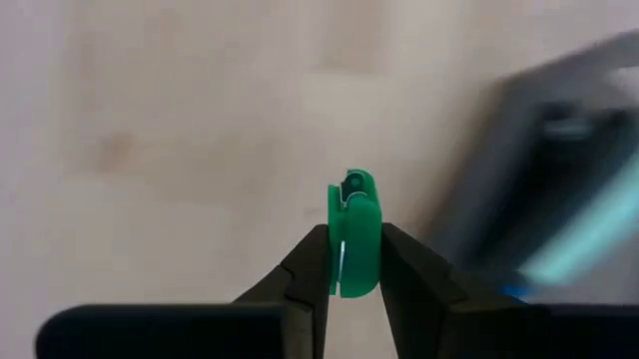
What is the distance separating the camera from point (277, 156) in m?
0.212

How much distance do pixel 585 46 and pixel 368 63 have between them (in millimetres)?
179

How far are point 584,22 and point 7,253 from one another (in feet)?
1.386

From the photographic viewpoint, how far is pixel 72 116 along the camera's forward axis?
7.21 inches

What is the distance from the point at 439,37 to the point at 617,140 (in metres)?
0.127

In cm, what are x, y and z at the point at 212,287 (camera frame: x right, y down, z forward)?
(-7.4, 7.2, 21.8)

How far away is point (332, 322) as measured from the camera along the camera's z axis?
0.242 meters

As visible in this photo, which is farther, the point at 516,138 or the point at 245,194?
the point at 516,138

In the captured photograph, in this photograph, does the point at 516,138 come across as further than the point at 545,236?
Yes

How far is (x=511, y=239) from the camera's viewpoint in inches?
7.97

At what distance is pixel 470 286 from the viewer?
0.209 feet

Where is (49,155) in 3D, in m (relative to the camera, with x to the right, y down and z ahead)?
(-0.156, -0.015, 0.184)

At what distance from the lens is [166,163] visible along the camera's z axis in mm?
198

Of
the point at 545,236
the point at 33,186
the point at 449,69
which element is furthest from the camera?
the point at 449,69

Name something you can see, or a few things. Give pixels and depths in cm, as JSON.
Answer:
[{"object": "green stapler remover", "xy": [354, 234], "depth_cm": 9.1}]

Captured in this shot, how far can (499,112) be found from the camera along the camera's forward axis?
0.242 meters

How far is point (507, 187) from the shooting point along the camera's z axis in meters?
0.213

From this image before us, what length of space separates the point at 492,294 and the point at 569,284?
0.983 ft
